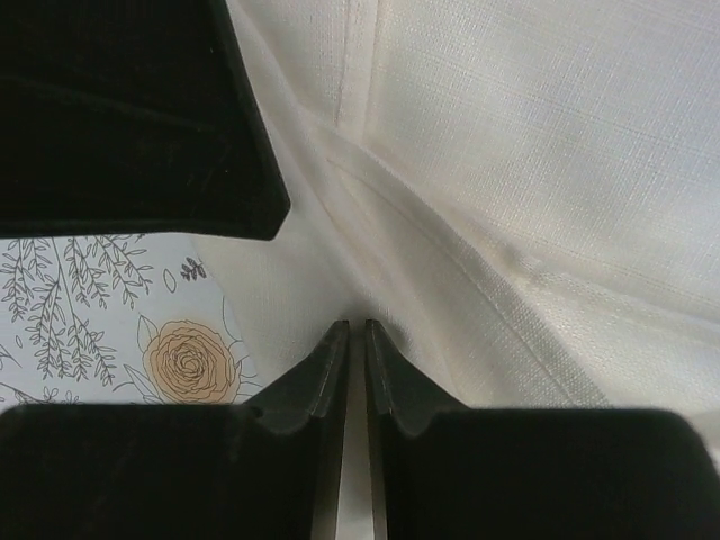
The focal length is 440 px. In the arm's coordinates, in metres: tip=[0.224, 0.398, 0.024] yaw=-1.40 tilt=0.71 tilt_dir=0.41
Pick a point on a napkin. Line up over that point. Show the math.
Napkin: at (540, 169)
Where the gripper would land: (356, 331)
Gap right in the image ≈ 0.056 m
Gap up in the image ≈ 0.053 m
Image right, in the arm's axes = (cos(yaw), sin(yaw)) = (cos(-1.40), sin(-1.40)) = (0.170, -0.985)
Image up, in the arm's axes = (-sin(yaw), cos(yaw)) = (0.985, 0.170)
Move = gap right · image right + gap up · image up = 0.056 · (0.170, -0.985) + 0.053 · (0.985, 0.170) = (0.062, -0.046) m
Goal = tip + move = (0.224, 0.398) + (0.062, -0.046) = (0.286, 0.352) m
Distance to move = √(0.062² + (-0.046)²) = 0.077 m
Already lined up (within 0.02 m)? 0.077 ≥ 0.02, so no
